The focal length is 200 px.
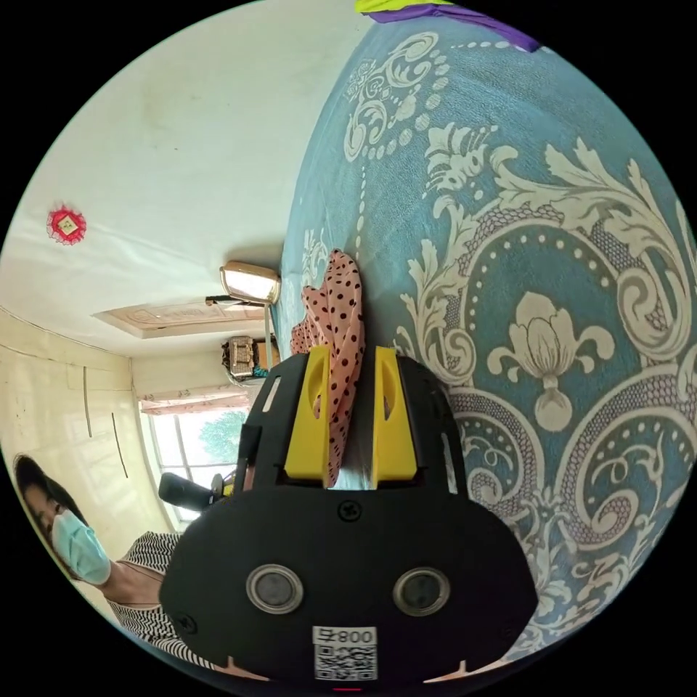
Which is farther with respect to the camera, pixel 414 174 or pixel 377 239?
pixel 377 239

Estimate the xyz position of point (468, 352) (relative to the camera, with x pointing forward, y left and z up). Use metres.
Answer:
(0.132, -0.084, 0.001)

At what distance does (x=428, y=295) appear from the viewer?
0.162 m

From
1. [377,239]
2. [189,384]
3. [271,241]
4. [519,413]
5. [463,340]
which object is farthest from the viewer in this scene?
[189,384]

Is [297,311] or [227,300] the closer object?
[297,311]

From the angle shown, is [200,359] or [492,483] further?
[200,359]

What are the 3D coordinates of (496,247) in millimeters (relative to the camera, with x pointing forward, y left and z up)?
(97, -91, 66)

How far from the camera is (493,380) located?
0.376ft

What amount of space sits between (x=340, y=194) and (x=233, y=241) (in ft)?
3.317

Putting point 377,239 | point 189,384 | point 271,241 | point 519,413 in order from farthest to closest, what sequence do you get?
point 189,384 → point 271,241 → point 377,239 → point 519,413

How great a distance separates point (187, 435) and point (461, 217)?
17.635 feet

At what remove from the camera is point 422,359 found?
0.179 meters

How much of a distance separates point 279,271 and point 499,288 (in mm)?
1458

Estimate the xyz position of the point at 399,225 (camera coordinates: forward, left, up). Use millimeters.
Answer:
(185, -51, 135)

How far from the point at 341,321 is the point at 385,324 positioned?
0.060 metres

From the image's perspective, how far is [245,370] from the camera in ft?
10.062

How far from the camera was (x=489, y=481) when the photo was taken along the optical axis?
4.38 inches

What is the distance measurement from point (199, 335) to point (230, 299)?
1.553 m

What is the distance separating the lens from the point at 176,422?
336.7cm

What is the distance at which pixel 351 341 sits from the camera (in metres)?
0.244

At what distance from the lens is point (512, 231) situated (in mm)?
85

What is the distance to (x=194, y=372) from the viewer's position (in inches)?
135.75

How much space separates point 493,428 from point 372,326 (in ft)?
0.598
